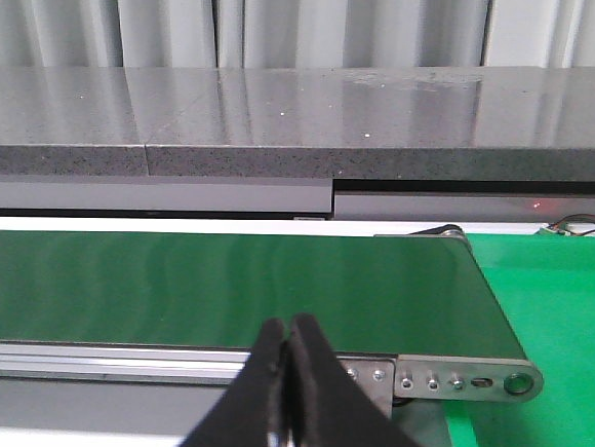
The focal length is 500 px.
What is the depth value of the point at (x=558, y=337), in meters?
0.413 m
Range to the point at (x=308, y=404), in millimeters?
79 mm
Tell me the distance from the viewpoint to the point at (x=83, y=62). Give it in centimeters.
117.7 cm
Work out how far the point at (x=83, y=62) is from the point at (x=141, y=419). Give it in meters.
1.056 m
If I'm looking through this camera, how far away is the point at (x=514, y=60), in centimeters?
110.2 cm
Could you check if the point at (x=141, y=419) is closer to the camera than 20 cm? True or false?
False
